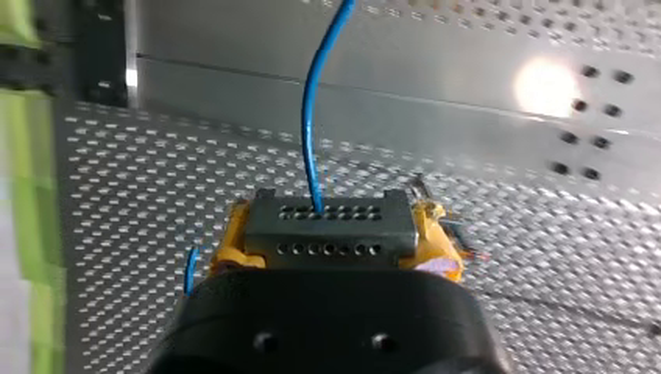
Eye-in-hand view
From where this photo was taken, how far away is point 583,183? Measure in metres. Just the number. 0.454
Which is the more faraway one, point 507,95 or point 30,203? point 30,203
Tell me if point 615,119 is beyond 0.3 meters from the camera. Yep.
